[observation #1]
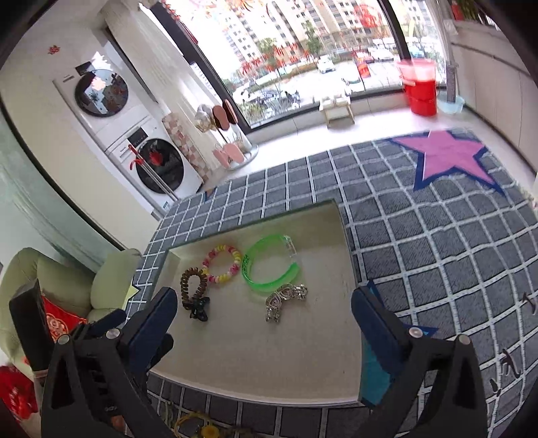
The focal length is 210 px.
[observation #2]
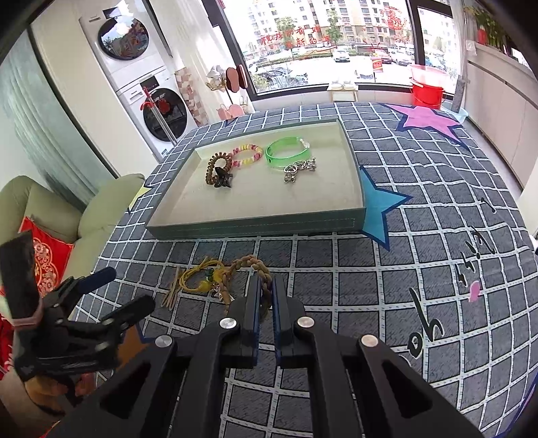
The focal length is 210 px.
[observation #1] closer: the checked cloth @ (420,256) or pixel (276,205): the checked cloth @ (420,256)
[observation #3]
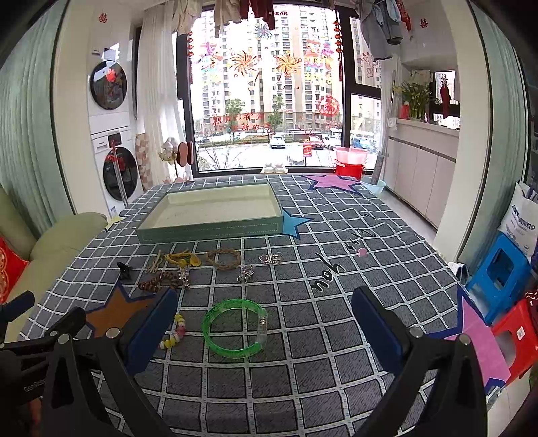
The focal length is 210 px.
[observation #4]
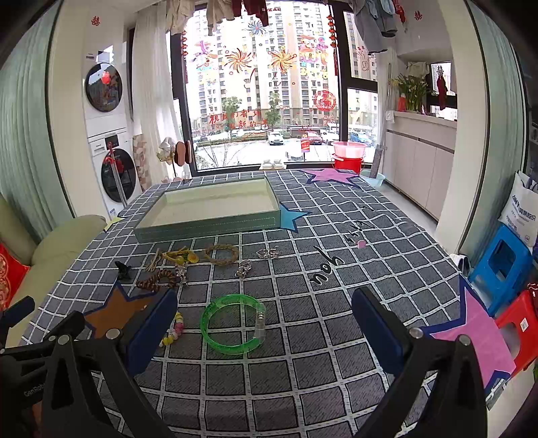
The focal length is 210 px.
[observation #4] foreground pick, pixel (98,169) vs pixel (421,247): pixel (421,247)
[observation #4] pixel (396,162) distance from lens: 173.9 centimetres
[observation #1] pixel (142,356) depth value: 6.2 centimetres
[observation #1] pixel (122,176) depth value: 118.1 centimetres
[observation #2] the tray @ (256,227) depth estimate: 22.5 centimetres
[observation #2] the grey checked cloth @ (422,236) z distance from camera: 17.9 centimetres
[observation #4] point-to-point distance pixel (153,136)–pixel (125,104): 50.9 centimetres
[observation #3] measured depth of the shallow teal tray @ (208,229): 36.1 centimetres
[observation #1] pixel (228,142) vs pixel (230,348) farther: pixel (228,142)
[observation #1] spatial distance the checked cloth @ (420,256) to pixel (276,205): 22.5 centimetres
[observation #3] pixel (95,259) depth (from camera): 31.9 centimetres
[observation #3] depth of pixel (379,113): 183.8 centimetres
